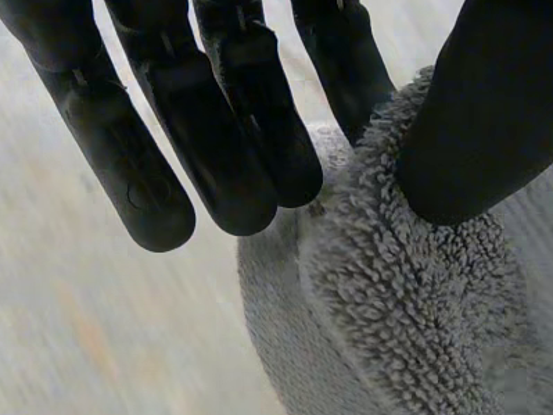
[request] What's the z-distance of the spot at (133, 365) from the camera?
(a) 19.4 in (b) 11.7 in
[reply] a
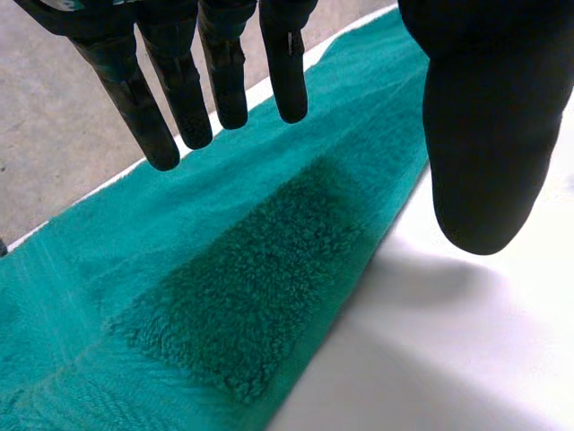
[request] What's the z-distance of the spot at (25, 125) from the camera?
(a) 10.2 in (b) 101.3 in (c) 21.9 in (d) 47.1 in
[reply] c
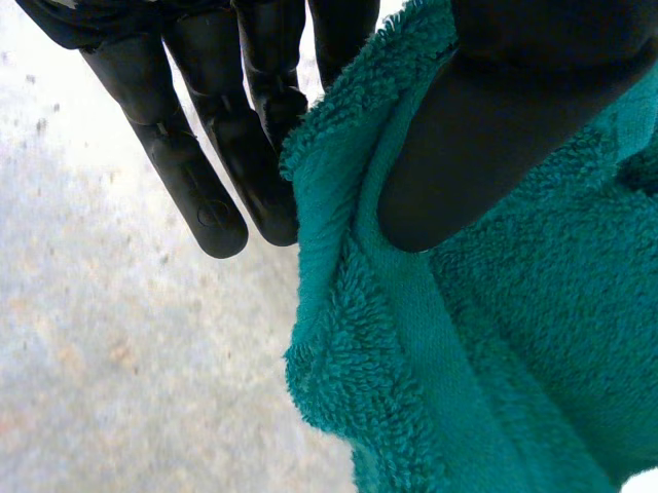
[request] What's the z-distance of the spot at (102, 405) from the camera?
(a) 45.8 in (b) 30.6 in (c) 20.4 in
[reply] c
